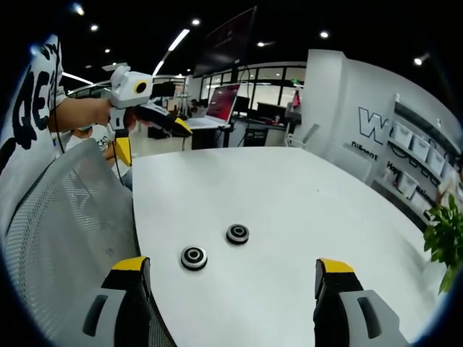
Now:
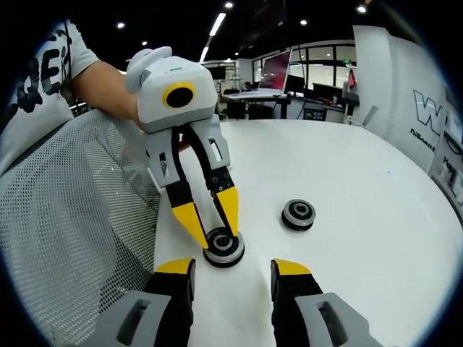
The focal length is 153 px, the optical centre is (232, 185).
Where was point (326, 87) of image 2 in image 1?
[270, 106]
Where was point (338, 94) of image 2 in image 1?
[281, 113]
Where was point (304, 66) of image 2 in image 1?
[251, 84]
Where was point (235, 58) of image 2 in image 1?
[186, 74]
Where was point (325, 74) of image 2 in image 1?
[271, 93]
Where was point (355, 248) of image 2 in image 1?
[282, 252]
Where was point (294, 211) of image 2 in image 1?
[234, 232]
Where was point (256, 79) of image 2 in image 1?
[203, 97]
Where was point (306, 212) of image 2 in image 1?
[242, 232]
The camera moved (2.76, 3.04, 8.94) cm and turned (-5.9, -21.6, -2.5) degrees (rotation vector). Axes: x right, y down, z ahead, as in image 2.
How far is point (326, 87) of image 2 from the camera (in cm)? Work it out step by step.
Match in image 1: (270, 106)
Lens distortion: too large to triangulate
Depth by eye ≈ 209.1 cm
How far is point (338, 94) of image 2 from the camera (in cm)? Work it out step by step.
Match in image 1: (281, 113)
Lens distortion: too large to triangulate
Depth by eye ≈ 184.9 cm
